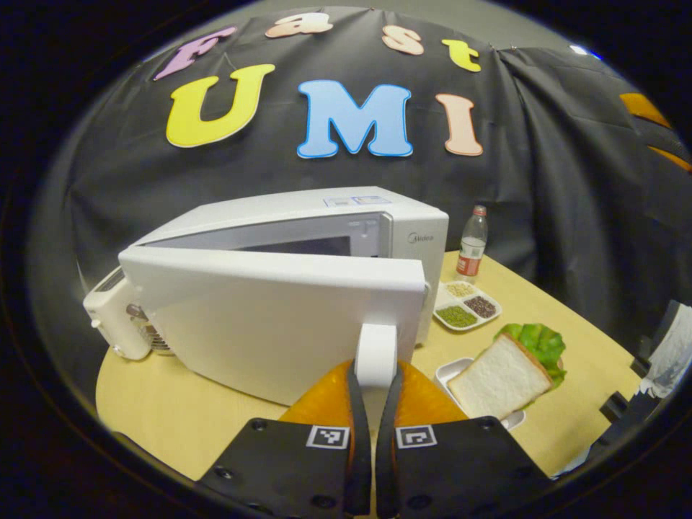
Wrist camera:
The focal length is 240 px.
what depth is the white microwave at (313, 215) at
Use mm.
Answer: 276mm
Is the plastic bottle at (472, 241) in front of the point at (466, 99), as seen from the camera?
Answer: yes
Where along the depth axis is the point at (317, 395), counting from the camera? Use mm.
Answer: 93mm
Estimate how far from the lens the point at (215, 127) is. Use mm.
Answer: 485mm
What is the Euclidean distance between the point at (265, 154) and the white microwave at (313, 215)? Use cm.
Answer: 46.2cm
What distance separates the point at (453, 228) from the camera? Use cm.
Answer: 77.3cm
